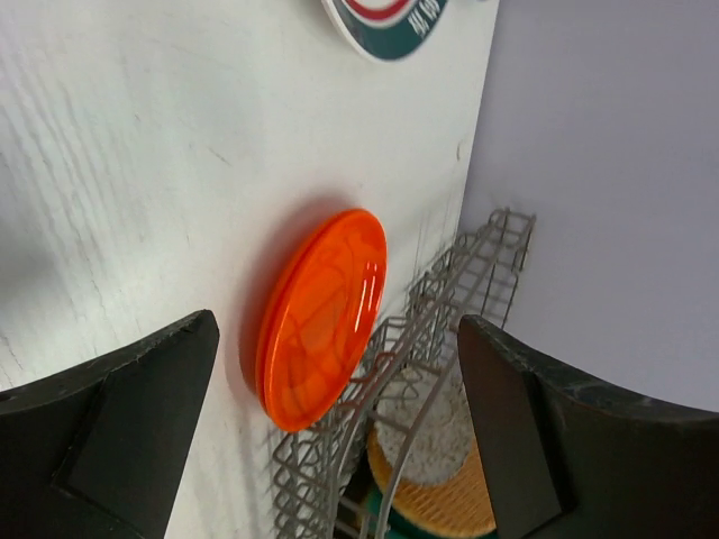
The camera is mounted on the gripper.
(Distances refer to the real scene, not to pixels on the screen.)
Distance between pixel column 649, row 146 and pixel column 670, row 277 please Answer: 16.3 centimeters
Distance between pixel column 112, row 439 and pixel column 62, row 155 please Answer: 9.3 centimeters
Distance between pixel column 300, row 19 and pixel column 139, row 98 please Answer: 9.5 centimeters
does pixel column 300, row 19 exceed 10 centimeters in distance from the camera
Yes or no? Answer: Yes
Which one is less deep in the scene, pixel column 139, row 98 or pixel column 649, row 146? Answer: Pixel column 139, row 98
Does the gap between the lens and pixel column 62, row 155 exceed 6 centimeters? Yes or no? Answer: Yes
What's the depth of pixel column 78, row 261 in this frame? Answer: 14.9 centimeters
